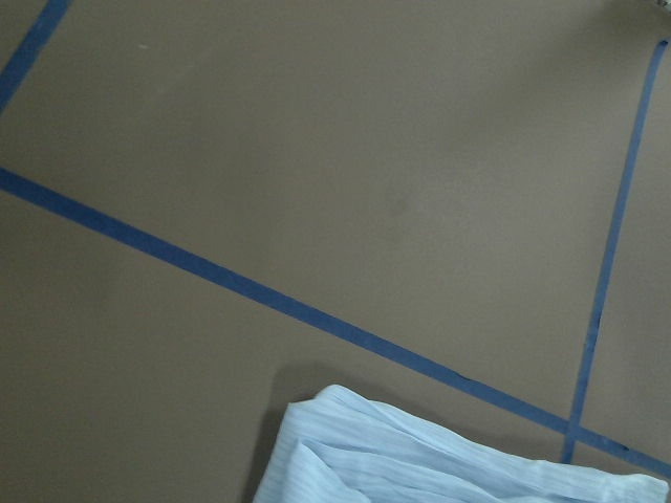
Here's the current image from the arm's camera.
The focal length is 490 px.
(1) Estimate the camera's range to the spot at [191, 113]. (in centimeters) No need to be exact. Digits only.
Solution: 27
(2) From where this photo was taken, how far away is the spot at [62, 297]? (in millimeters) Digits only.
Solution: 239
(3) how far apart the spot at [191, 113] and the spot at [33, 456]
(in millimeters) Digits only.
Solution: 189
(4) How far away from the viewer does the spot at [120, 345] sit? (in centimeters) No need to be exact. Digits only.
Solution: 24
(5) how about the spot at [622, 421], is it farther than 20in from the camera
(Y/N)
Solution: N
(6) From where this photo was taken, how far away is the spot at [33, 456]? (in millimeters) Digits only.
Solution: 226
